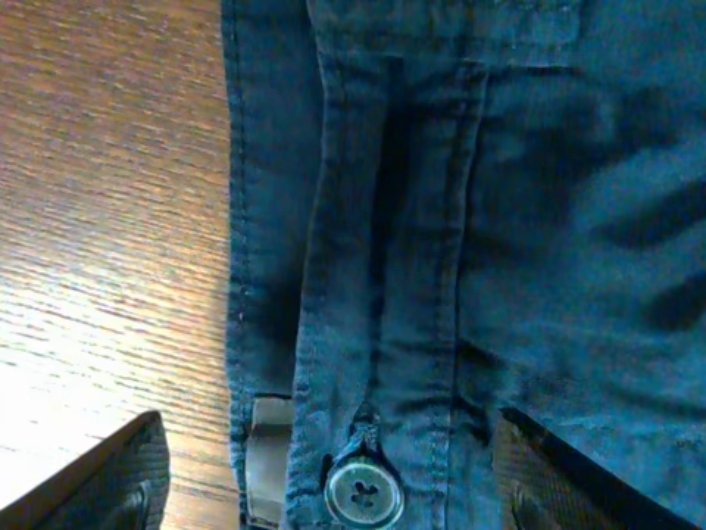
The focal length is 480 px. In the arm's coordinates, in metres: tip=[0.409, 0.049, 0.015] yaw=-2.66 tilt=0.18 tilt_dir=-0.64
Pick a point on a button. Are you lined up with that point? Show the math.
Button: at (362, 490)
Going straight down, the gripper lands at: (335, 399)
Gap right in the picture ≈ 0.006 m
Gap up in the picture ≈ -0.022 m
Picture right, in the arm's axes = (cos(yaw), sin(yaw)) = (cos(-2.66), sin(-2.66)) = (-0.886, -0.463)
Picture up, in the arm's axes = (-sin(yaw), cos(yaw)) = (0.463, -0.886)
Move = gap right × picture right + gap up × picture up = 0.006 × (-0.886, -0.463) + (-0.022) × (0.463, -0.886) = (-0.016, 0.017) m
New position = tip + move = (0.409, 0.049) + (-0.016, 0.017) = (0.393, 0.066) m
Length of the move = √((-0.016)² + 0.017²) = 0.023 m
Lined up (within 0.02 m)? 0.023 ≥ 0.02, so no
